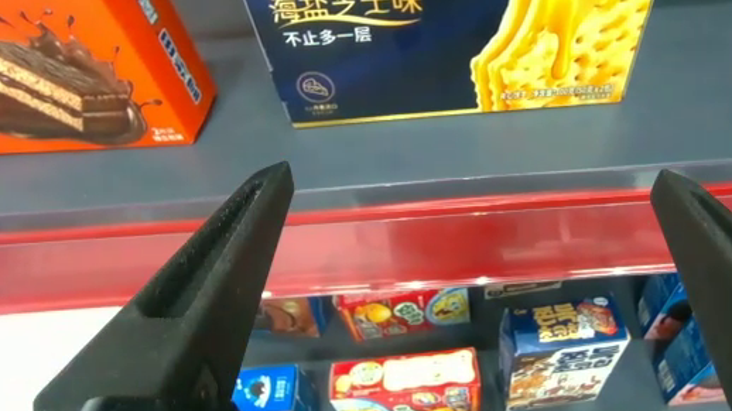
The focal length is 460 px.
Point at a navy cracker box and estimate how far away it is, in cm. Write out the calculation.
Pixel: (409, 33)
Opposite edges: (259, 38), (639, 38)
Apparent span = 639 - 259 = 380 px
Real span ~ 20.0 cm
Depth = focal length * real span / apparent span = 460 * 20.0 / 380 = 24.2 cm
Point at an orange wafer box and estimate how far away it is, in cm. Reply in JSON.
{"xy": [98, 81], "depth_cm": 24.2}
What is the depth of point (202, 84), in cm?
28.2
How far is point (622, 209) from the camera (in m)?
0.23
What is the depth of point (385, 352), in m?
0.61
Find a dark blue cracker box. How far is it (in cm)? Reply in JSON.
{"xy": [276, 398], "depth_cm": 50.6}
